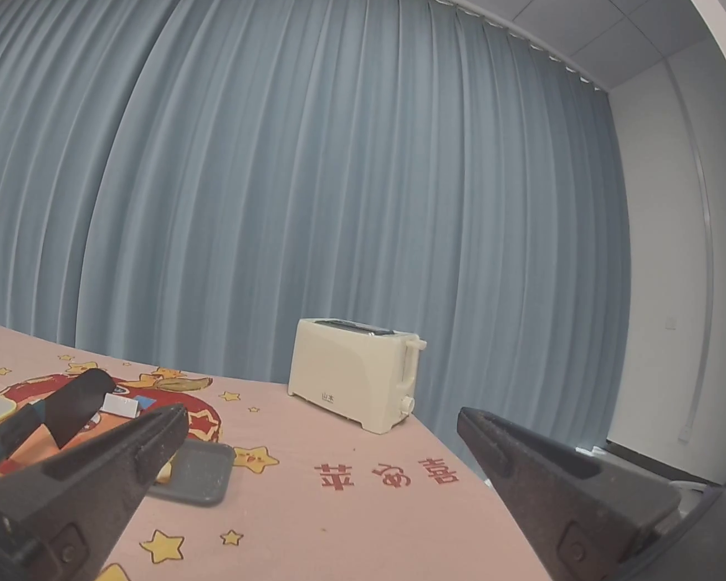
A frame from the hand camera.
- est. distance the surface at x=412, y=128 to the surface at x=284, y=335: 41.9 inches
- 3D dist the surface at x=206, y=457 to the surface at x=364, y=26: 69.4 inches
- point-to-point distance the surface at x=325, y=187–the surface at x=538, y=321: 49.9 inches
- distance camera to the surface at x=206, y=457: 11.3 inches
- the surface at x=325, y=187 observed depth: 43.4 inches
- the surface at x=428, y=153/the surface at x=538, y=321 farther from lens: the surface at x=538, y=321
